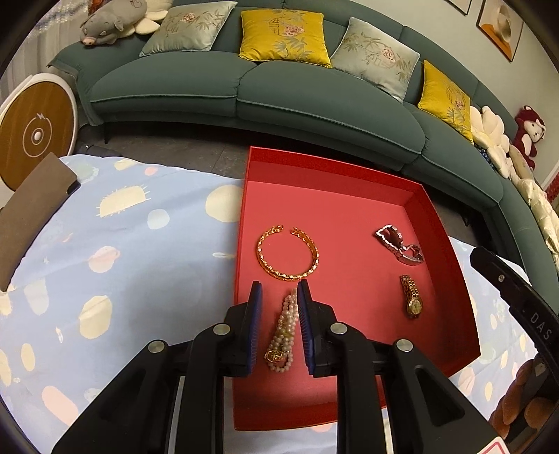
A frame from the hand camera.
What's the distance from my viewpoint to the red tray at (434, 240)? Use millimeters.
I'd estimate 228 millimeters.
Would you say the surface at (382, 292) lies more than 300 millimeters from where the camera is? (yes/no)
no
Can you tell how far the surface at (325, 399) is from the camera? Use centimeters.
Roughly 13.6 centimeters from the viewpoint.
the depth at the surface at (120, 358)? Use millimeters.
The surface at (120, 358) sits about 118 millimeters away.
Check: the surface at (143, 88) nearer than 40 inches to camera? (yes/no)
yes
